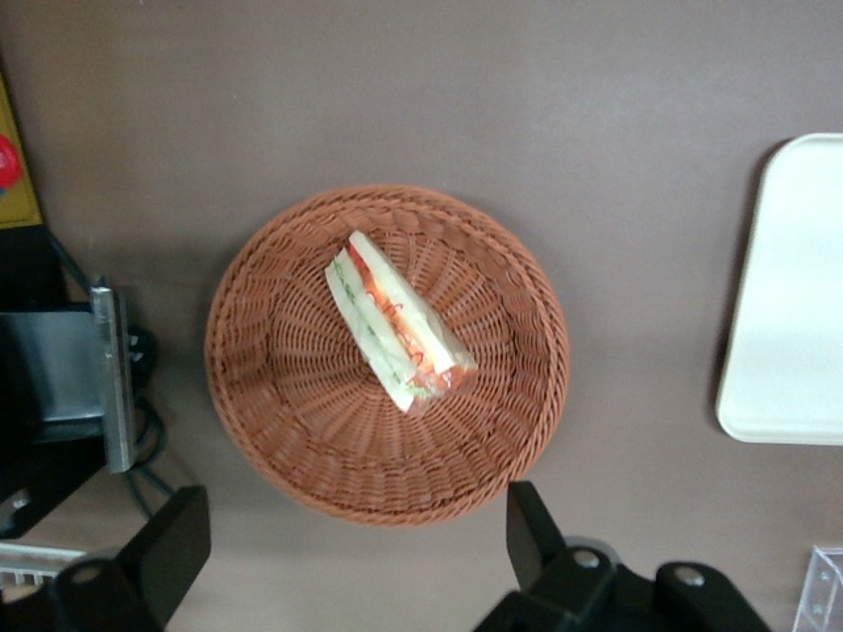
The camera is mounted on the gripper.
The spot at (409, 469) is 17 mm above the table.
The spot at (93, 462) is 50 mm above the table.
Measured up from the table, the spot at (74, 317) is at 68 mm.
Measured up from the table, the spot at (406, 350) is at 116 mm.
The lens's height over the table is 436 mm.
